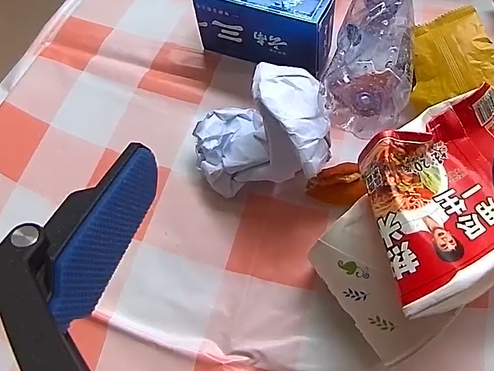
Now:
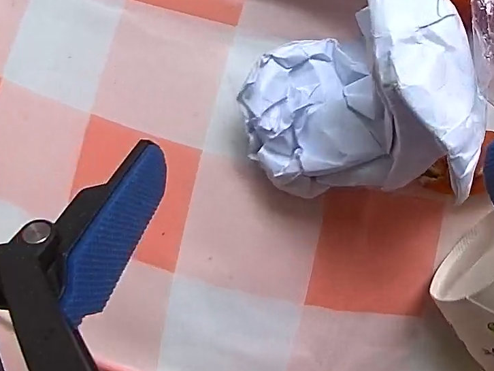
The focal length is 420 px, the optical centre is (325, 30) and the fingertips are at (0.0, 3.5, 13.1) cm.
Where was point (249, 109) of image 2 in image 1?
[198, 136]
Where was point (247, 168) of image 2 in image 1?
[198, 181]
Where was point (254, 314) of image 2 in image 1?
[191, 275]
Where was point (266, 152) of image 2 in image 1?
[206, 162]
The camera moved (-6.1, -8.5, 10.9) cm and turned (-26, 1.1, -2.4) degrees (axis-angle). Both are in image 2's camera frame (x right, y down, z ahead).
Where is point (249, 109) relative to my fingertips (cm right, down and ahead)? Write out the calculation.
Same point in image 1: (198, 136)
Lens distortion: small
Without the rotation = (198, 136) rotated by (26, -1.1, 2.4) degrees = (190, -64)
Disparity in y = -64 - 109 = -173 px
Pixels from centre = -64 - 30 = -94 px
Depth = (focal length · move down - pixels from centre · move ahead) / disparity = (420 · (-8.5) - (-94) · 10.9) / (-173) = (-3570 - (-1024.6)) / (-173) = -2545.4 / (-173) = 14.7 cm
Right of the camera = (x - centre x) · depth / focal length = (249 - 325) · 14.7 / 420 = -2.7 cm
Down from the camera = (y - centre y) · depth / focal length = (109 - 30) · 14.7 / 420 = 2.8 cm
From the fingertips = (right, down, depth) - fingertips = (-2.7, 2.8, 14.7) - (0.0, 3.5, 13.1) = (-2.7, -0.7, 1.6) cm
Between the fingers? no
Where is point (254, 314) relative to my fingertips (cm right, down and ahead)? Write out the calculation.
Same point in image 1: (191, 275)
Lens distortion: large, but it has little effect on this depth
Without the rotation = (191, 275) rotated by (26, -1.1, 2.4) degrees = (195, 57)
Disparity in y = 57 - 314 = -257 px
Pixels from centre = 57 - 30 = 27 px
Depth = (focal length · move down - pixels from centre · move ahead) / disparity = (420 · (-8.5) - 27 · 10.9) / (-257) = (-3570 - 294.3) / (-257) = -3864.3 / (-257) = 15.0 cm
Right of the camera ≈ -3.0 cm
Down from the camera ≈ 12.3 cm
From the fingertips = (right, down, depth) - fingertips = (-3.0, 12.3, 15.0) - (0.0, 3.5, 13.1) = (-3.0, 8.8, 1.9) cm
Between the fingers? no
